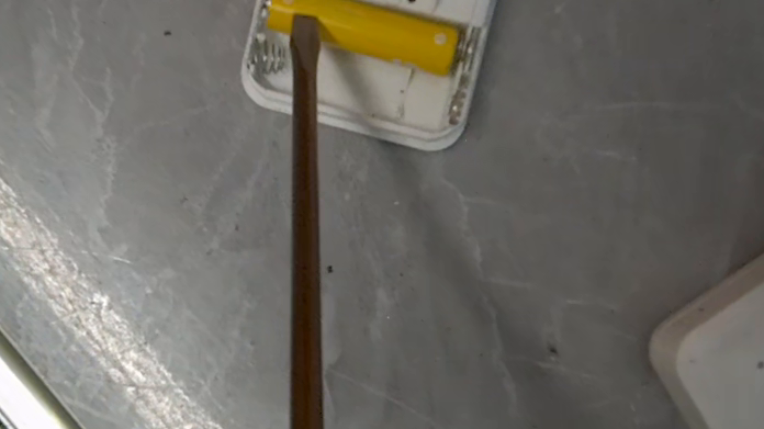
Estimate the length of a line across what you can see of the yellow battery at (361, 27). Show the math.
True span ~ 4.3 cm
Opposite edges: (269, 2), (457, 53)
Span in pixels = sqrt((457 - 269)**2 + (53 - 2)**2) = 195 px
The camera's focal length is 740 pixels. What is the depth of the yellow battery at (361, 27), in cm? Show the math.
Depth = focal length * true span / span in pixels = 740 * 4.3 / 195 = 16.3 cm
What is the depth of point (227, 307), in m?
0.180
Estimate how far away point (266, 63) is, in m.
0.177
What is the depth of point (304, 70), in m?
0.154
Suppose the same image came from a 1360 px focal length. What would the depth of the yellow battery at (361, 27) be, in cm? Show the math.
Depth = focal length * true span / span in pixels = 1360 * 4.3 / 195 = 30.0 cm
